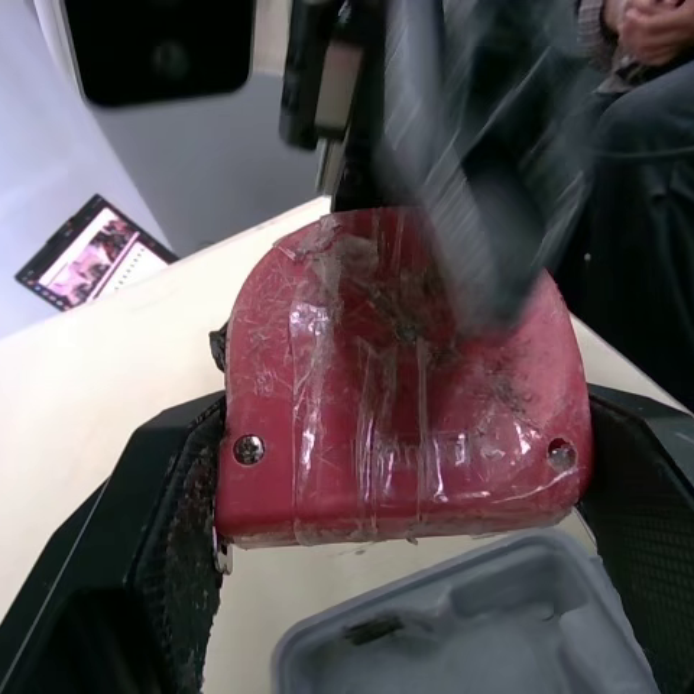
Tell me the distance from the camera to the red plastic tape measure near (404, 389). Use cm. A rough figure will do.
9 centimetres
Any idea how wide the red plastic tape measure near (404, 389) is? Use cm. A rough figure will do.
5 centimetres
